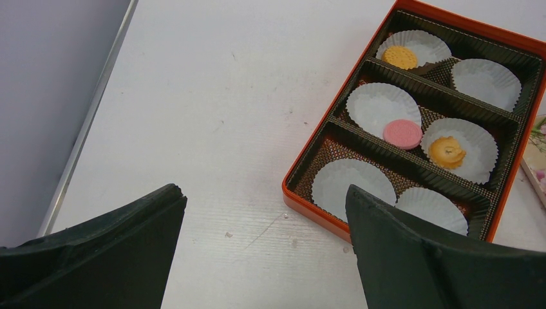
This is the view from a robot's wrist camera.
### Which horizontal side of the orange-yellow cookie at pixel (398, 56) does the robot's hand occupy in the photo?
left

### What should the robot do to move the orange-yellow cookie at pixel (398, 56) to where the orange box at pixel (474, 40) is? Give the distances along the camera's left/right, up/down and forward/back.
91 mm right, then 13 mm up, then 23 mm back

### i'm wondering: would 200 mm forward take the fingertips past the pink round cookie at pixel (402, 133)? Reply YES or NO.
YES

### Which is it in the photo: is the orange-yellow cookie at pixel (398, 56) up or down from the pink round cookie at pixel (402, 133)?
up

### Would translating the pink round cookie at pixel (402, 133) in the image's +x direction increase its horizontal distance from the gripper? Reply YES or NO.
YES

